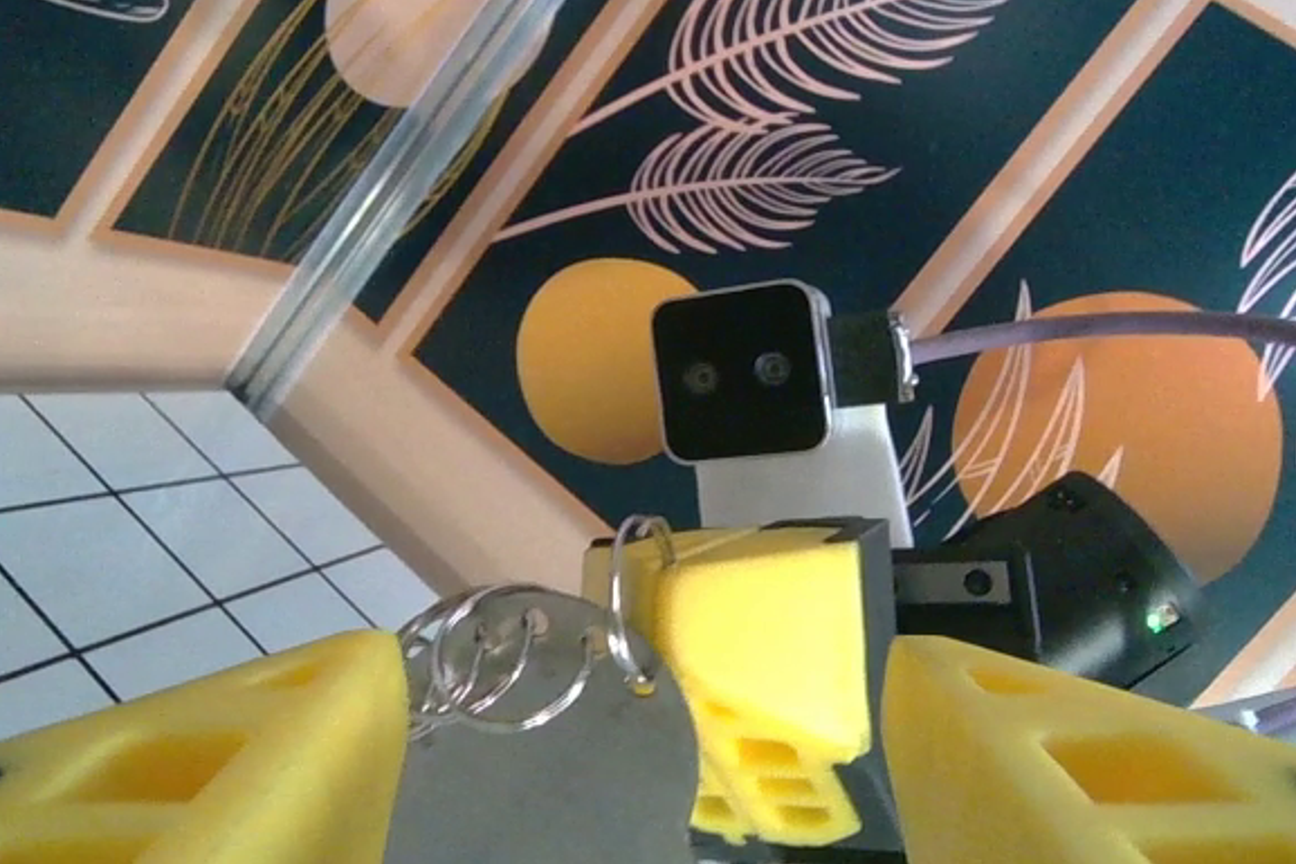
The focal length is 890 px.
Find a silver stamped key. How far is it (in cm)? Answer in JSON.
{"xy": [573, 802], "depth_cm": 11.9}
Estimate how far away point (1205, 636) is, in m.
0.24
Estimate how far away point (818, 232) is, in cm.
72.3
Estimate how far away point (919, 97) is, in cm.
70.4
